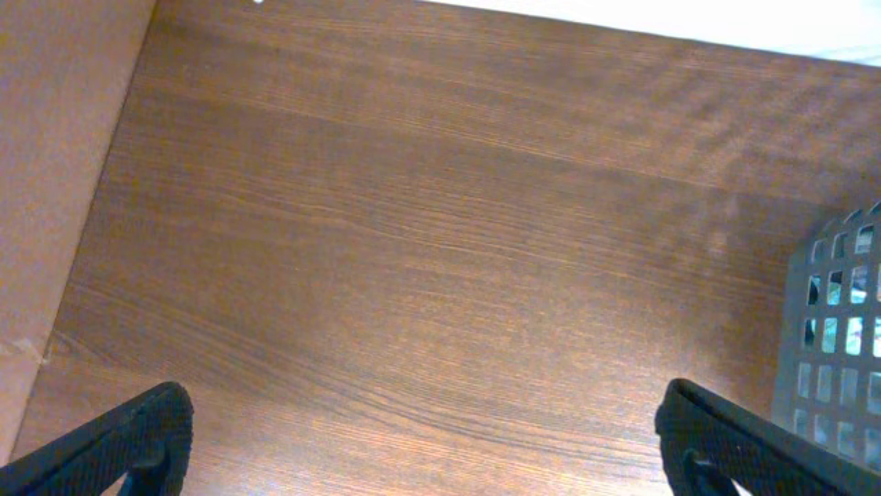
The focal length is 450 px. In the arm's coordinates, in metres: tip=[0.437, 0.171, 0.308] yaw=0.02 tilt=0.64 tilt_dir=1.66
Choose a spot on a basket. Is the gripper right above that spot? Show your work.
Basket: at (841, 331)
Going straight down, the gripper lands at: (458, 350)
Offset right in the image: about 0.289 m
Offset up in the image: about 0.018 m
Image right, in the arm's axes = (cos(yaw), sin(yaw)) = (cos(0.02), sin(0.02)) = (1.000, 0.020)
Image up, in the arm's axes = (-sin(yaw), cos(yaw)) = (-0.020, 1.000)
Move = offset right * image right + offset up * image up = 0.289 * (1.000, 0.020) + 0.018 * (-0.020, 1.000) = (0.289, 0.024) m
Target = tip + move = (0.437, 0.171) + (0.289, 0.024) = (0.726, 0.195) m
Distance to move = sqrt(0.289^2 + 0.024^2) = 0.290 m
Lined up (within 0.02 m)? 0.290 >= 0.02, so no
